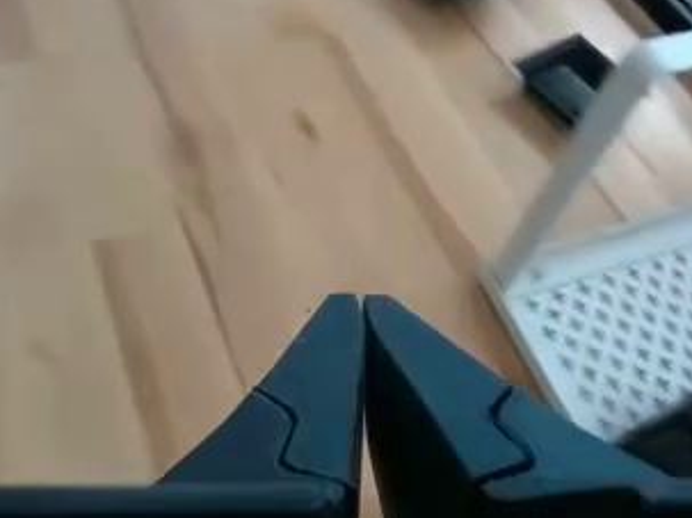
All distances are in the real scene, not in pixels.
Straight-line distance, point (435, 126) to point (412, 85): 3.3 centimeters.
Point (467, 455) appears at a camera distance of 6.5 centimeters.
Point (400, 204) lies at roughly 39.0 centimeters from the camera.
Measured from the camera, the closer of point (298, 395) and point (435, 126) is point (298, 395).
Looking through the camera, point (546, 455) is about 6.5 centimeters away.
